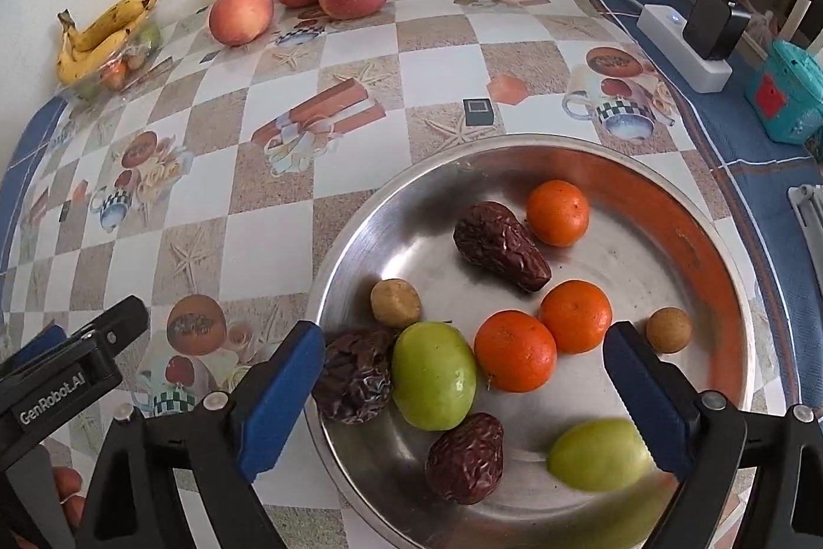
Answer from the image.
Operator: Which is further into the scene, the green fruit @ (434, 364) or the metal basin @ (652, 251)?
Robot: The metal basin.
